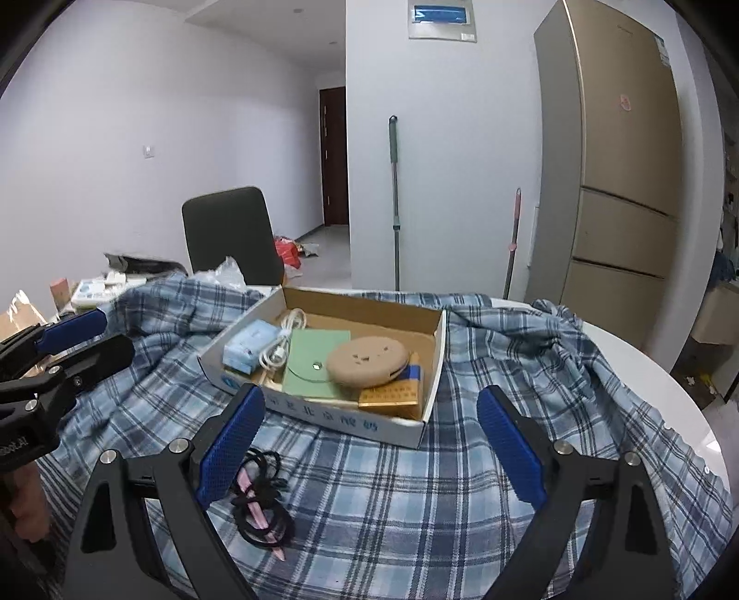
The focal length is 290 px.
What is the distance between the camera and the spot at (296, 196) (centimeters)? 330.4 centimeters.
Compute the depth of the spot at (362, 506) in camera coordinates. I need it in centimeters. 17.5 centimeters.
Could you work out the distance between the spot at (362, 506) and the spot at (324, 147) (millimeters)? 4316 millimeters.
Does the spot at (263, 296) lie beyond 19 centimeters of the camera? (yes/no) Yes.
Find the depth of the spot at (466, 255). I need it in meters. 1.343 meters.
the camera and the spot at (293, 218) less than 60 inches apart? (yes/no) No.
